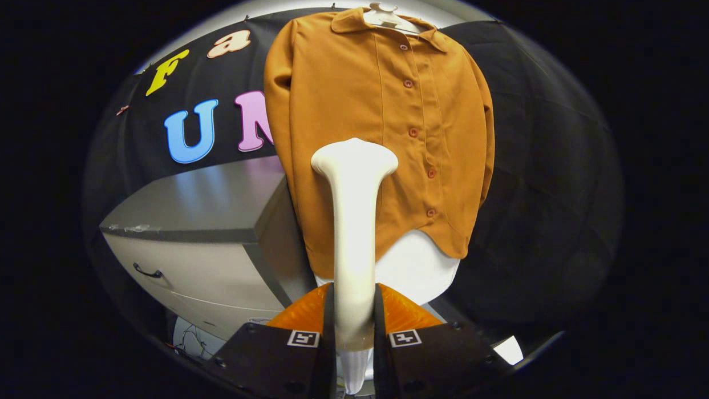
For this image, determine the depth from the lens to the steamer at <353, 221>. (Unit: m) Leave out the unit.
0.139
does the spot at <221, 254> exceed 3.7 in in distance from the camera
yes
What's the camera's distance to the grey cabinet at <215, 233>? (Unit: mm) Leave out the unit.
126
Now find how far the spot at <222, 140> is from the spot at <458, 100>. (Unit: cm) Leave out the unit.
86.6
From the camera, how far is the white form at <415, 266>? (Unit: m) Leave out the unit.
0.365
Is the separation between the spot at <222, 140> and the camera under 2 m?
yes
